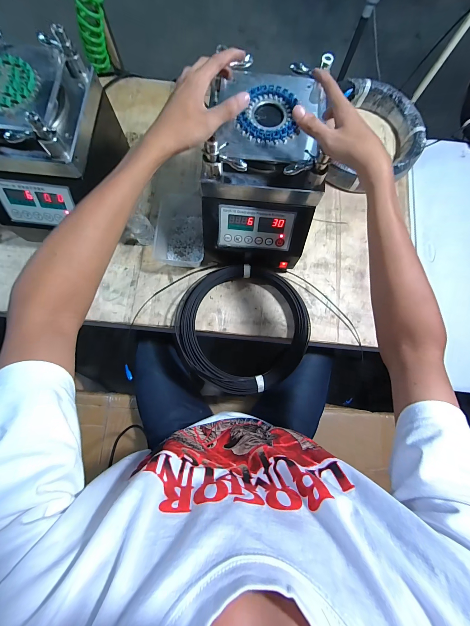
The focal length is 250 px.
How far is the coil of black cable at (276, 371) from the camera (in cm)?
59.3
